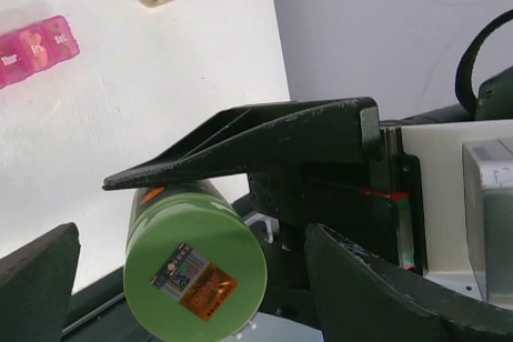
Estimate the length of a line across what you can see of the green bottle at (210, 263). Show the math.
Real size ≈ 4.7 cm
Opposite edges: (126, 263), (264, 263)
Size in the image = 264 − 126 = 138 px
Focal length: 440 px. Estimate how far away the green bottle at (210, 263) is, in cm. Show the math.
Depth = focal length × real size ÷ size in the image = 440 × 4.7 ÷ 138 = 15.0 cm
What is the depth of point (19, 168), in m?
0.400
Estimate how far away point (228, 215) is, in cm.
14.6
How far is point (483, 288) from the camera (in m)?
0.122
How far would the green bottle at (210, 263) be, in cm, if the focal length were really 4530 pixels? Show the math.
Depth = focal length × real size ÷ size in the image = 4530 × 4.7 ÷ 138 = 154.3 cm
